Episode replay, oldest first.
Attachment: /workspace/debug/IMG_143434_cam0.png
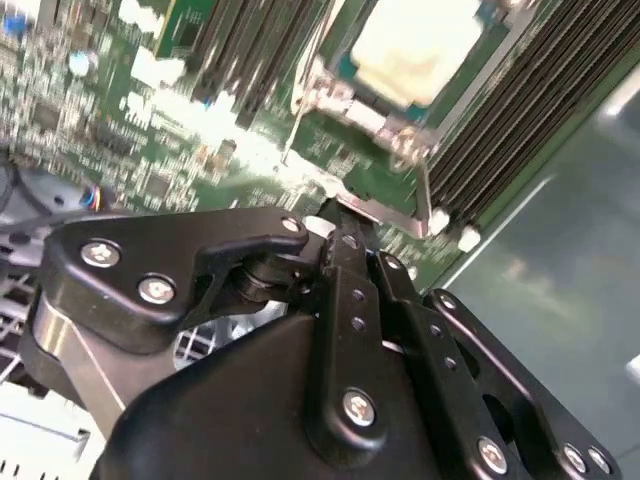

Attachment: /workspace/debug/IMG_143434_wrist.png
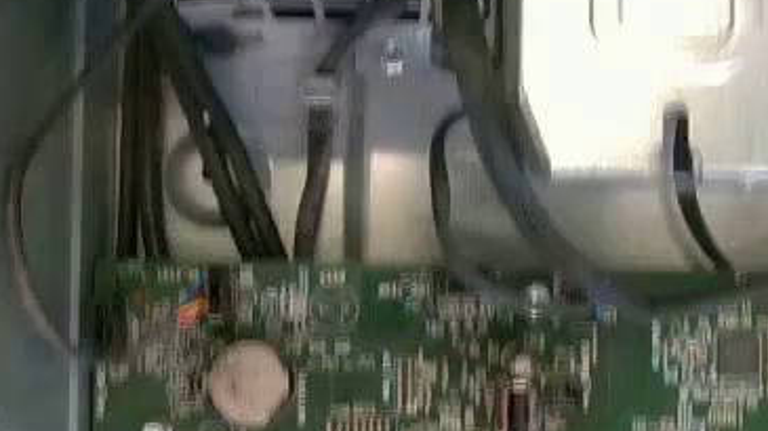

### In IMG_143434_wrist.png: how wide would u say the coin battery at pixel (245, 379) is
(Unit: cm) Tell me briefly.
2.0cm or so.

